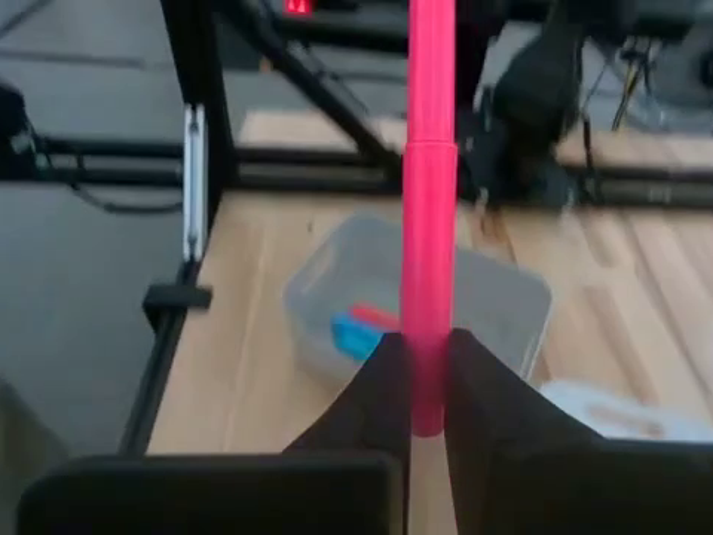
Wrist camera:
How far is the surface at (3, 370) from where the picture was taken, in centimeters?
133.3 centimeters.
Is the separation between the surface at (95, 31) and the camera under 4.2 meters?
Yes.
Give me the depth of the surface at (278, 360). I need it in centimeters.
42.5 centimeters.
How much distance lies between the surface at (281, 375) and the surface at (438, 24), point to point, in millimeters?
359 millimeters.
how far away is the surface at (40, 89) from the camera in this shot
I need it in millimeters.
2286 millimeters.
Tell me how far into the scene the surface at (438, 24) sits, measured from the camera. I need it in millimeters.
97 millimeters.
